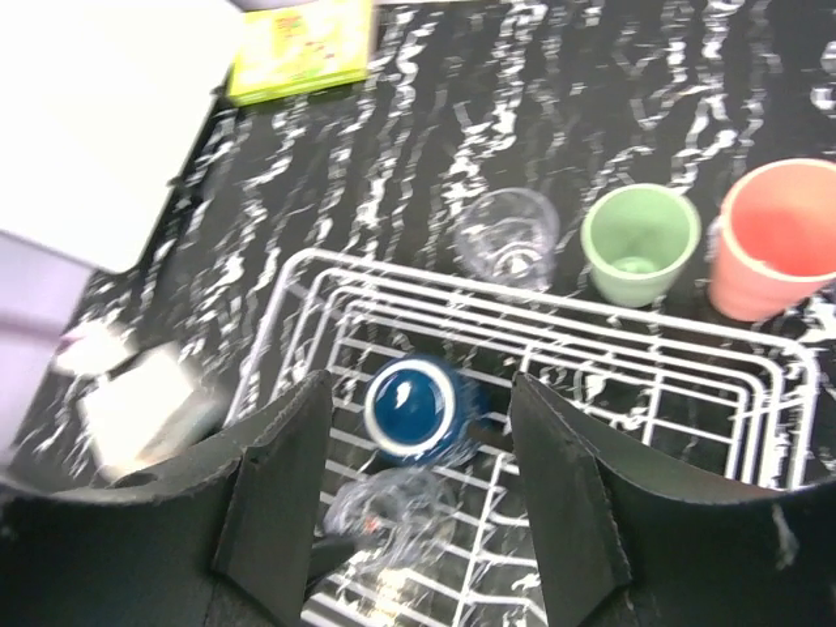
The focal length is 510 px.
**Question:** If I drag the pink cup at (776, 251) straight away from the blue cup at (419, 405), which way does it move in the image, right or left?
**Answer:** right

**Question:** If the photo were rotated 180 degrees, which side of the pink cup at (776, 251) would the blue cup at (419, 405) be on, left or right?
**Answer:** right

